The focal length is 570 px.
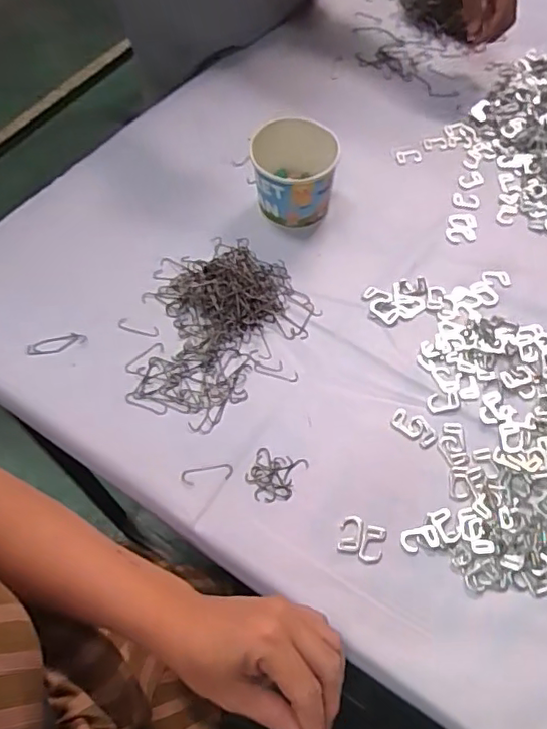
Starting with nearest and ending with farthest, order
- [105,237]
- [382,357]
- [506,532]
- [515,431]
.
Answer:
[506,532] → [515,431] → [382,357] → [105,237]

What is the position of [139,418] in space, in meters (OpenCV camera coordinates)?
(-0.123, 0.051, 0.541)

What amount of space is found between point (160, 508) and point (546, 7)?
3.021ft

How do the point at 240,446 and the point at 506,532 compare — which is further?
the point at 240,446

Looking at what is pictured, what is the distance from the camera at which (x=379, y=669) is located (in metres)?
0.42

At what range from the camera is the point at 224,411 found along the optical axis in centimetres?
54.3

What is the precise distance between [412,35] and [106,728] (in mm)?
919

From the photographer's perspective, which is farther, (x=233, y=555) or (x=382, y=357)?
(x=382, y=357)

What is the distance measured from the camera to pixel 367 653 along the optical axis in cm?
42.5

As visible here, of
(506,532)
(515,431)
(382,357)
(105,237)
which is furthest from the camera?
(105,237)

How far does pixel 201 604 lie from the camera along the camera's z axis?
367 millimetres

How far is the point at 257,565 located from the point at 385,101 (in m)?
0.62

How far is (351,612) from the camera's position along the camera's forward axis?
441 mm

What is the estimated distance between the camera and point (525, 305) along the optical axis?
59.6cm

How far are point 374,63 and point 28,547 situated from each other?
0.75 metres

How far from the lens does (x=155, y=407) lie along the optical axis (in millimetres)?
547

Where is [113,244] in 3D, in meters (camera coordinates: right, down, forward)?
(-0.173, -0.129, 0.669)

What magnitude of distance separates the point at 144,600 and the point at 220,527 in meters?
0.12

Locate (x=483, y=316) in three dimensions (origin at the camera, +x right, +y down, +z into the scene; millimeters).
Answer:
(220, -49, 591)

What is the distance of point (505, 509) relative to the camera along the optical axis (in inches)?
18.57

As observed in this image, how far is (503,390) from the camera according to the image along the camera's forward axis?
54.2 cm

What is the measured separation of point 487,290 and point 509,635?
0.35 meters

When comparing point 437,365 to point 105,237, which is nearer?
point 437,365
